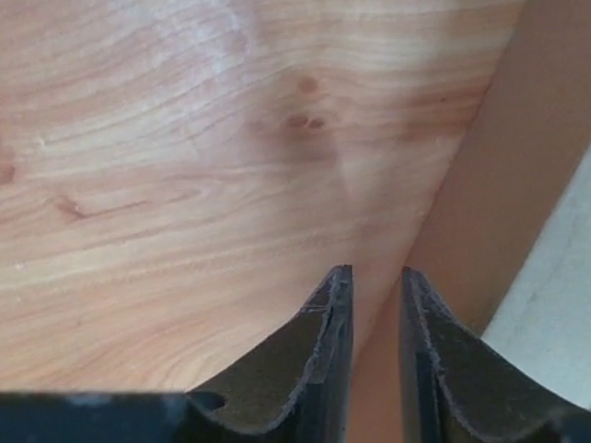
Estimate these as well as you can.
Estimate the distance between the camera and pixel (x=260, y=151). Say it as you would aloud. -> seven inches
More than 10 inches between the camera and pixel (x=175, y=219)? (Y/N) -> N
Checking: how far is pixel (x=162, y=148) from my camera right now? Say it as you would aloud. -> seven inches
I need to know which is nearer the camera, pixel (x=388, y=76) or pixel (x=284, y=252). -> pixel (x=388, y=76)
Checking: how far is pixel (x=277, y=201) from my camera right now? Say it as you would aloud. -> seven inches
Determine the distance from pixel (x=284, y=252) to pixel (x=162, y=148). Say it as you would aloud. -> two inches
How far into the scene is pixel (x=175, y=226), counting from the camera? Say it as you would aloud. -> eight inches
